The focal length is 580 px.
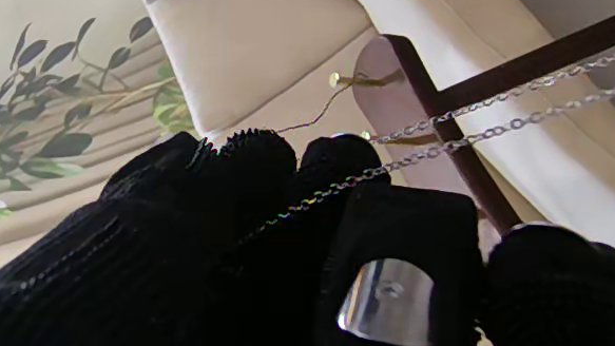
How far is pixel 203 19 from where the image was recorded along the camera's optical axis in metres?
0.640

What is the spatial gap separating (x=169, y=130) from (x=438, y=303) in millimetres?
498

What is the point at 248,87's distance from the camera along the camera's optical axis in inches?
23.11

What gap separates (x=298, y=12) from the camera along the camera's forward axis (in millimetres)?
643

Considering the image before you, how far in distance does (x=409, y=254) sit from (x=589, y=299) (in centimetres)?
2.8

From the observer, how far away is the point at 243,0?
652 millimetres

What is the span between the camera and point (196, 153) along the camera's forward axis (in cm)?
12.0

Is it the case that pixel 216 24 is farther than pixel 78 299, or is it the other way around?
pixel 216 24

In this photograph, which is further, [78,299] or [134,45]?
[134,45]

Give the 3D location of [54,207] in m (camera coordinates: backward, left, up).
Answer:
(-0.507, 0.234, -0.032)

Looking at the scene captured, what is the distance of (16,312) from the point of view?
0.080 m

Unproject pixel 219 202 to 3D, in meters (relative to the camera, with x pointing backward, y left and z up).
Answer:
(-0.115, 0.018, -0.006)

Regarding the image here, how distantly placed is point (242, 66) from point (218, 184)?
0.501 meters

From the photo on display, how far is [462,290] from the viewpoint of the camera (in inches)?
3.97

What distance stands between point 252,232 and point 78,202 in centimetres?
43.4

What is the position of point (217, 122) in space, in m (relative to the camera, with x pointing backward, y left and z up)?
(-0.562, 0.090, 0.049)

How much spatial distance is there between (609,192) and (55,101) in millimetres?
529

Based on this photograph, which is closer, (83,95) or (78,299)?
(78,299)

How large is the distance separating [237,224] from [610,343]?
6.6cm

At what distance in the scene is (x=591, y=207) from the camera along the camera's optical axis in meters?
0.455

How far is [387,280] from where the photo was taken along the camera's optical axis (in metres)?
0.097
